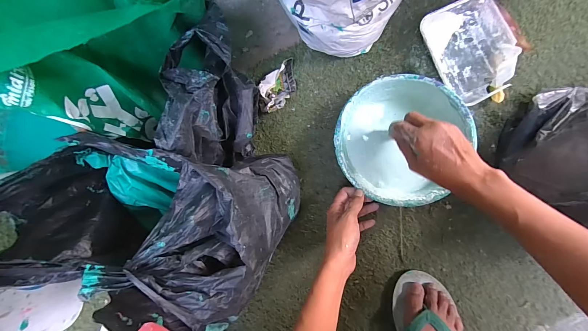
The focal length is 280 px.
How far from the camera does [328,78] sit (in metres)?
0.512

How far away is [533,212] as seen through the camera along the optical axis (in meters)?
0.287

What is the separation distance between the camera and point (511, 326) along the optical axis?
449mm

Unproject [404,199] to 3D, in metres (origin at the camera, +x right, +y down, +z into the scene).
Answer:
(0.168, 0.051, 0.423)

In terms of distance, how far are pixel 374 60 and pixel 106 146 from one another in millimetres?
437

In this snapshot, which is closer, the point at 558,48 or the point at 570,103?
the point at 570,103

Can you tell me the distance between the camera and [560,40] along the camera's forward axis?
0.466 meters

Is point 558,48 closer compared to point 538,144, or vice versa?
point 538,144

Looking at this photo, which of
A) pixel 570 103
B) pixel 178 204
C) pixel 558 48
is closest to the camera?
pixel 178 204

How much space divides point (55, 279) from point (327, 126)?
434 mm

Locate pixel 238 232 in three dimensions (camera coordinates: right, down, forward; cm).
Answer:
(-5.9, 7.1, 29.3)

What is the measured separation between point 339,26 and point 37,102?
0.384m

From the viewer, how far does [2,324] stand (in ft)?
1.359

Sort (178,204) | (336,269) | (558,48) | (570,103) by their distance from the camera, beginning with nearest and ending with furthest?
(178,204) → (336,269) → (570,103) → (558,48)

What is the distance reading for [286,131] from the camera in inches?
20.41

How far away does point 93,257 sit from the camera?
368 millimetres

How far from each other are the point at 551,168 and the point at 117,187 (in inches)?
23.42

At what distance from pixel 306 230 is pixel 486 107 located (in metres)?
0.370

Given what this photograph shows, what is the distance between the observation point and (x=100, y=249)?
0.385 meters

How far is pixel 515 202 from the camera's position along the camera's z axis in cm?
29.6

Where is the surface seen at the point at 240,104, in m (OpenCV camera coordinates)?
(-0.079, -0.089, 0.407)

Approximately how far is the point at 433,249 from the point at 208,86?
0.436 meters

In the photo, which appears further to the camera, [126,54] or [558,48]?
[558,48]
